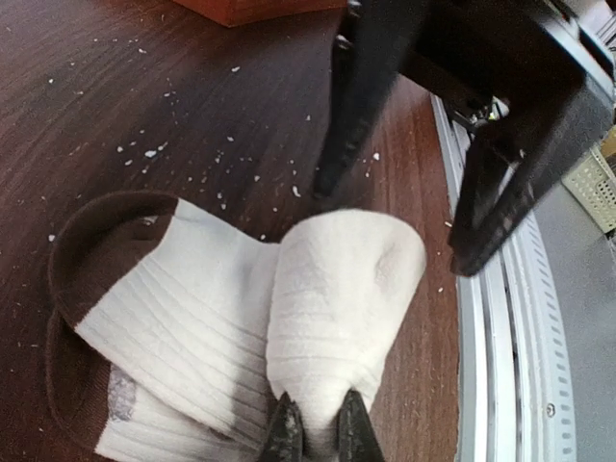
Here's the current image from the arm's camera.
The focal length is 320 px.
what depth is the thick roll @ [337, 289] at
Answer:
approximately 0.093 metres
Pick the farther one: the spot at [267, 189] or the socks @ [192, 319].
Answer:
the spot at [267, 189]
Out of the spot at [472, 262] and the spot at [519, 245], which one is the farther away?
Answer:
the spot at [519, 245]
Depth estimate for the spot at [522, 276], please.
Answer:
approximately 0.221 metres
